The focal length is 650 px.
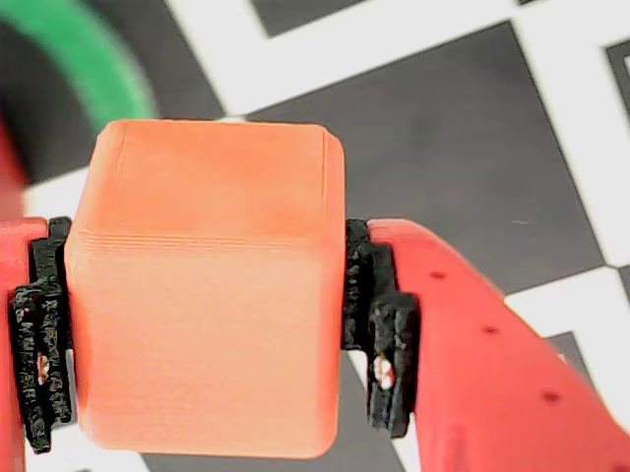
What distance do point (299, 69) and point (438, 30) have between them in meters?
0.034

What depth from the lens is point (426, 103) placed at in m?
0.155

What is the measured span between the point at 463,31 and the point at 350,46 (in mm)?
26

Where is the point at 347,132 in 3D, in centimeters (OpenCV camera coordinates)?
(0.3, -2.5, 15.8)

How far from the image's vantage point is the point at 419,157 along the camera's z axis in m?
0.160

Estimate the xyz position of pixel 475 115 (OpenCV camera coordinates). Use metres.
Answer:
(0.034, -0.028, 0.155)

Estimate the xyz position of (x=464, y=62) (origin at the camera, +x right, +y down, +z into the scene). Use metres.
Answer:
(0.030, -0.040, 0.151)

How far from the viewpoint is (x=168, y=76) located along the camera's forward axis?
0.154 m

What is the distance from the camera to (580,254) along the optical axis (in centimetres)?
16.8

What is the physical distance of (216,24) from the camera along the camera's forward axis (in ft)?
0.489

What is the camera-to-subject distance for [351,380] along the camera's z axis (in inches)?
7.41

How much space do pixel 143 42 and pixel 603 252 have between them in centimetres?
12.9

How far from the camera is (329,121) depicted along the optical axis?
0.157m

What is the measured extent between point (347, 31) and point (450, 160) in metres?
0.040

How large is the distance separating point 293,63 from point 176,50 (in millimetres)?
28

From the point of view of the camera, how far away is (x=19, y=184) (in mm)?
164

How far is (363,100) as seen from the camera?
0.155 m
